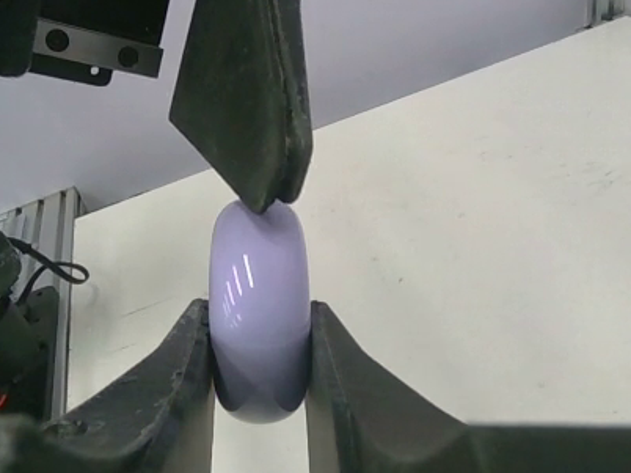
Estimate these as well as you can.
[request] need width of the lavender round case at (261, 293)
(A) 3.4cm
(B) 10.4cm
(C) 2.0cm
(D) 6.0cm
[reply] C
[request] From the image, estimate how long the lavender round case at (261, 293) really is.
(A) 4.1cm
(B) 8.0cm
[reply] A
